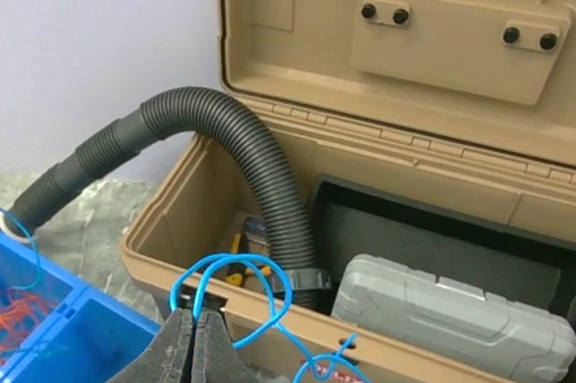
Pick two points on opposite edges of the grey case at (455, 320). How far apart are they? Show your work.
Real span ≈ 19.7 cm
Endpoints: (341, 282), (573, 359)
Span in pixels = √((573 - 341)² + (359 - 282)²) = 244 px
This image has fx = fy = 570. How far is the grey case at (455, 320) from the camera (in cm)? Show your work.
Depth = focal length · real span / span in pixels = 570 · 19.7 / 244 = 46.0 cm
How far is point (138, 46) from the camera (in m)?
0.65
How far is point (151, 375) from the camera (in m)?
0.10
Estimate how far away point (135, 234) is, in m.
0.53
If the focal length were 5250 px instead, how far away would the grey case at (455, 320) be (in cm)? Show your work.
Depth = focal length · real span / span in pixels = 5250 · 19.7 / 244 = 423.9 cm
